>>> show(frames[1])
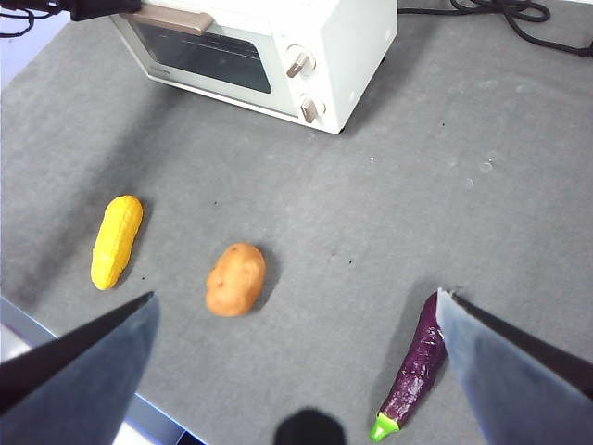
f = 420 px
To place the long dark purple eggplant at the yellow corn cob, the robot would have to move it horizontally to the left in the image.
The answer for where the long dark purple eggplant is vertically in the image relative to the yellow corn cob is down.
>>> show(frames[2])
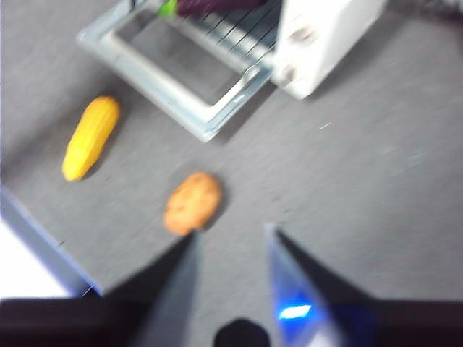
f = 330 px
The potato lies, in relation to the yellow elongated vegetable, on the right side of it in the image.
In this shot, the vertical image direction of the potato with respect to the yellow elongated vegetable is down.
